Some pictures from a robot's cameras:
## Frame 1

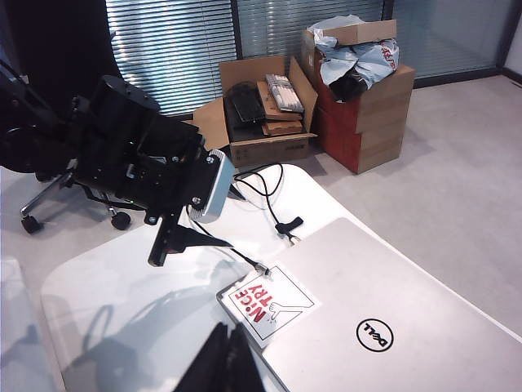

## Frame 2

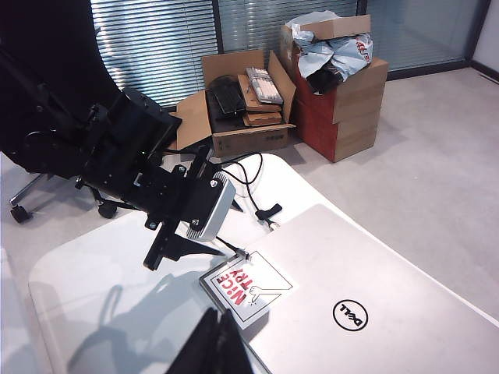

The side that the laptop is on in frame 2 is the right.
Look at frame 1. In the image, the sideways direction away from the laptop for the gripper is left.
